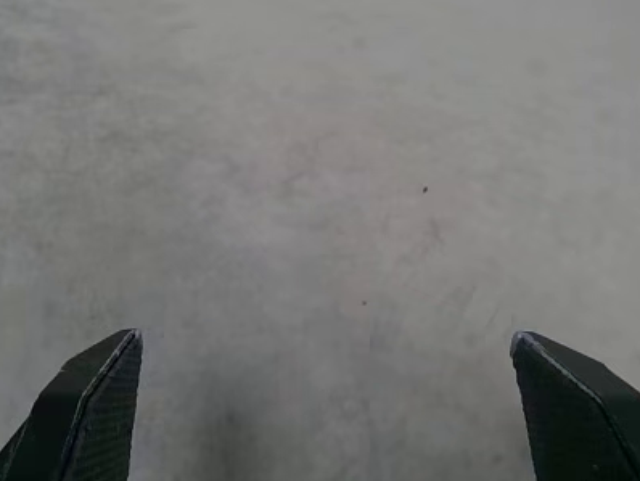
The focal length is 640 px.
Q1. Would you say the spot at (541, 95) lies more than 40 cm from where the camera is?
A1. no

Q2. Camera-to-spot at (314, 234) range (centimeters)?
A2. 16.2 cm

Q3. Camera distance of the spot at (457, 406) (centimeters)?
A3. 13.7 cm

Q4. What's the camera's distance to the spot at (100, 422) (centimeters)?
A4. 7.8 cm

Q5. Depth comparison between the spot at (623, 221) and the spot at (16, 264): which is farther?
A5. the spot at (623, 221)

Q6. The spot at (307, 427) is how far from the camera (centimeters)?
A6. 12.9 cm

